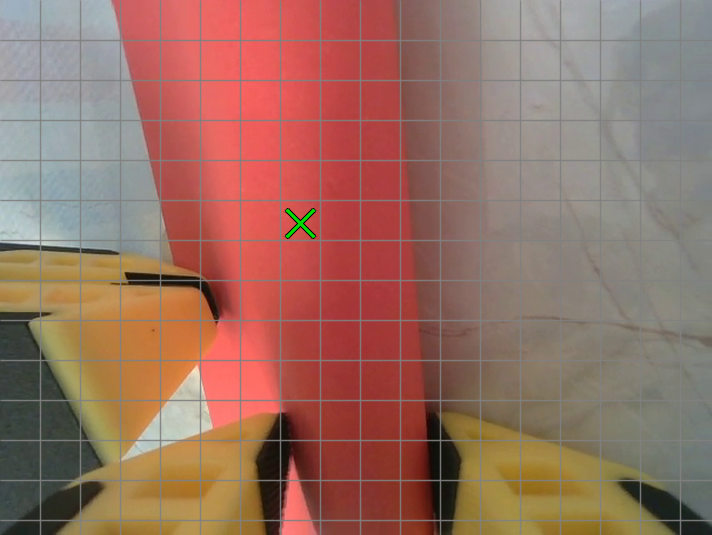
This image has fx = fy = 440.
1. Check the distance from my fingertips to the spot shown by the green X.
Estimated at 4.8cm.
